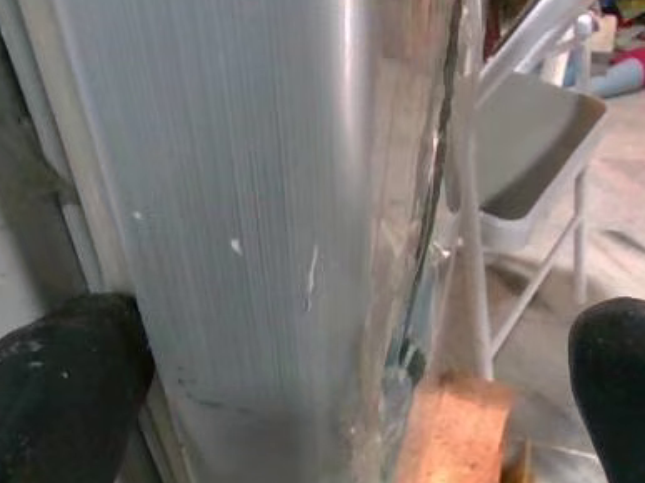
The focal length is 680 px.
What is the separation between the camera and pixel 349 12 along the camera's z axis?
0.066m

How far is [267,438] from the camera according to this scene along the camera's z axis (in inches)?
3.87

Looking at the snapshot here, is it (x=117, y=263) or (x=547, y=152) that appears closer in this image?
(x=117, y=263)

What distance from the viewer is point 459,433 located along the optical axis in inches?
31.20

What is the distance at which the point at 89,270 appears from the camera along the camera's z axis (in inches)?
3.68

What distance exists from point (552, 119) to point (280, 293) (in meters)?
0.937

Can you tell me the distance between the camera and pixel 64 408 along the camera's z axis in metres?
0.070

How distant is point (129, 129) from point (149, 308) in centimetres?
2.5

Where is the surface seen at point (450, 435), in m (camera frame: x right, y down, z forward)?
(0.152, 0.231, 0.792)

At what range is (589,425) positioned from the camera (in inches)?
3.77

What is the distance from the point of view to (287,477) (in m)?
0.105

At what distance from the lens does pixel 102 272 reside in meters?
0.093

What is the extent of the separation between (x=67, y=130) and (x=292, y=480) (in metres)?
0.062

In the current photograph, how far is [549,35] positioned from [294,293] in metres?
0.607

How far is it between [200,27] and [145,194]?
20mm

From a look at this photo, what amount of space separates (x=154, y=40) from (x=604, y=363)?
2.72 inches

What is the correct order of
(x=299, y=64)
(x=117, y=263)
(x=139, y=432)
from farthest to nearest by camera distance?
(x=139, y=432), (x=117, y=263), (x=299, y=64)

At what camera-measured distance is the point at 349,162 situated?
7.3 cm

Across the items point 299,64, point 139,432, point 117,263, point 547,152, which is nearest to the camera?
point 299,64

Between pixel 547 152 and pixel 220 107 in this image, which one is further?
pixel 547 152

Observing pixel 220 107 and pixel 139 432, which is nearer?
pixel 220 107

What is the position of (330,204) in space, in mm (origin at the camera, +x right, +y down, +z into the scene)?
(1, -4, 74)

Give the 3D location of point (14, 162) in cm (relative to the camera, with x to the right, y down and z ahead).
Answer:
(-3.7, -0.9, 8.3)
